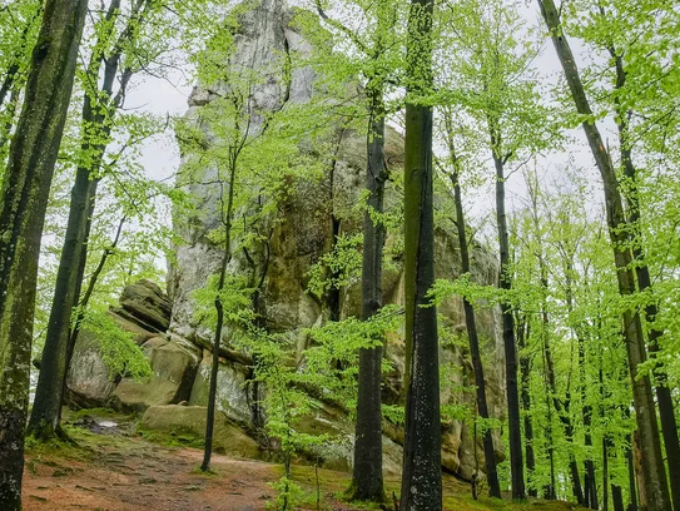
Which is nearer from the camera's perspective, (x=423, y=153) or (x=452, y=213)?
(x=423, y=153)

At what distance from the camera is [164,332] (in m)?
23.7

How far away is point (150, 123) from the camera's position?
1319cm

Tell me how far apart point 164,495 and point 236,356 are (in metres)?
11.7

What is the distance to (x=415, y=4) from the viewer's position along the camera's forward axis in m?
7.69

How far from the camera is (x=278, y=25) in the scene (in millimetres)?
30514

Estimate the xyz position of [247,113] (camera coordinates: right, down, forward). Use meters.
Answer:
(-2.73, -4.18, 14.10)

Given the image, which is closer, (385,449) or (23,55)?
(23,55)

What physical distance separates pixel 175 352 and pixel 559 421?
1672 cm

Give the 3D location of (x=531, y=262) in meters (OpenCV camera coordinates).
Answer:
(7.55, 0.27, 19.10)

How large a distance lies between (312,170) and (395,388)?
27.8 feet

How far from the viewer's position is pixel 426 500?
235 inches

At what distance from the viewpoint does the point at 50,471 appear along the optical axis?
8228mm

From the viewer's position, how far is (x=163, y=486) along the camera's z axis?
9.28 metres

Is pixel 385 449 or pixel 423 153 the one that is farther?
pixel 385 449

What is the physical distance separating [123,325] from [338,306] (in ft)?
33.1

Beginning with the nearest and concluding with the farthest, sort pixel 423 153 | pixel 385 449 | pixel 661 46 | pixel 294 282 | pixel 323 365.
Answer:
pixel 661 46, pixel 423 153, pixel 323 365, pixel 385 449, pixel 294 282

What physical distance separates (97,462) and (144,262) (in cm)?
745

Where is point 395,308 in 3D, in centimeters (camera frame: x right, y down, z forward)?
(97, 94, 853)

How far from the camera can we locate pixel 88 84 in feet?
26.1

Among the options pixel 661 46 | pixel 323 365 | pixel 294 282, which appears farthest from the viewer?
pixel 294 282

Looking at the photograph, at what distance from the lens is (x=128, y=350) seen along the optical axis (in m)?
14.7

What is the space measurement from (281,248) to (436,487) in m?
15.7
